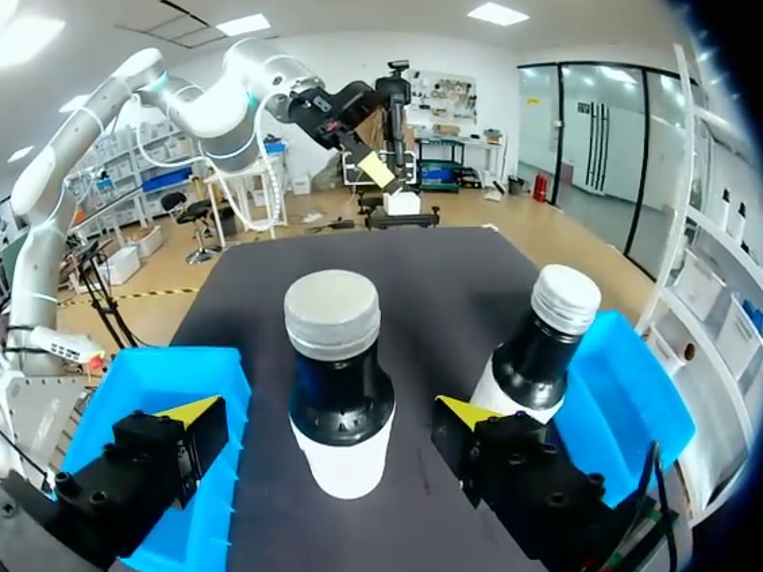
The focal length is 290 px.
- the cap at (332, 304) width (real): 3.6 cm
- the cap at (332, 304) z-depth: 10.7 cm
